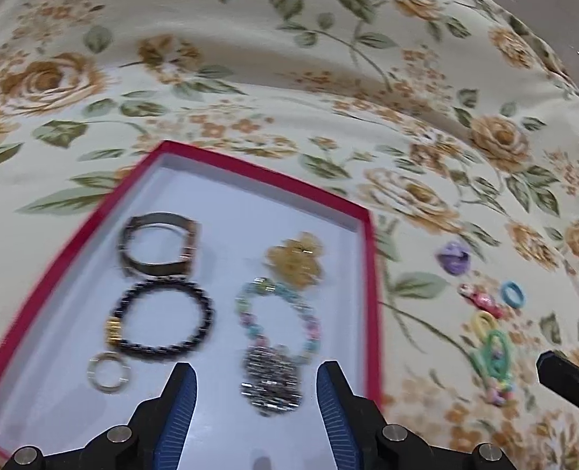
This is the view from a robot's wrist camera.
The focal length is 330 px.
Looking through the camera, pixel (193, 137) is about 15 inches away.
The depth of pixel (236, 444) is 6 inches.
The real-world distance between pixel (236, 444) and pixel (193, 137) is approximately 13 inches.
